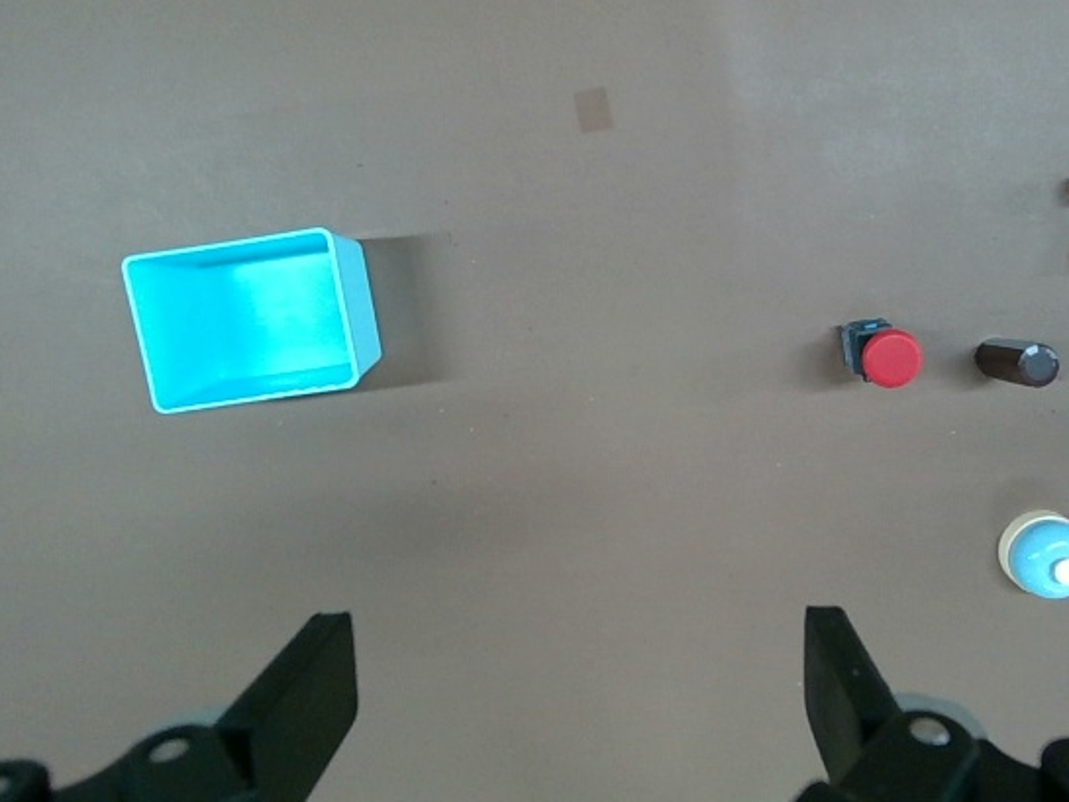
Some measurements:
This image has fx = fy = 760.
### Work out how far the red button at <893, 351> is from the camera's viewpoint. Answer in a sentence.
From the viewpoint of this photo, the red button at <893, 351> is 50 centimetres away.

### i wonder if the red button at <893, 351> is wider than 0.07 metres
No

